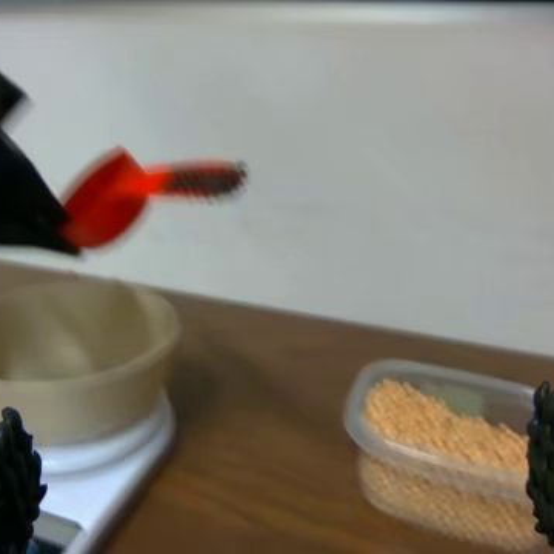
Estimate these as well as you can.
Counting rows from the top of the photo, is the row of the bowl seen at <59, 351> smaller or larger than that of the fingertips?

smaller

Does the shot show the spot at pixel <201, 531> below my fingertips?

yes

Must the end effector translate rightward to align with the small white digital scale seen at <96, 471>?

no

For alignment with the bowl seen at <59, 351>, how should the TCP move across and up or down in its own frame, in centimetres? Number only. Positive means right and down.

[-18.5, 17.2]

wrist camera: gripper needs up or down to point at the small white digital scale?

down

